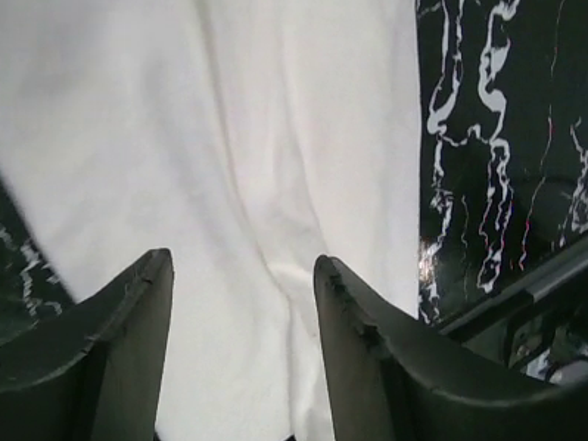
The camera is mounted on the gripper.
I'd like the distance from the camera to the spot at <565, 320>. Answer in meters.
I'd estimate 0.543 meters.
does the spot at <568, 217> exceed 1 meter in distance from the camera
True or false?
False.
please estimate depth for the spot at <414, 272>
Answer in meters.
Roughly 0.386 meters.
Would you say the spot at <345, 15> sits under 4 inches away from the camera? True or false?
False.
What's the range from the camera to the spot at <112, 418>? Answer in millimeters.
The spot at <112, 418> sits about 87 millimeters away.
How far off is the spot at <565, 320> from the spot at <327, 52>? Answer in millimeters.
Best guess: 405 millimeters.
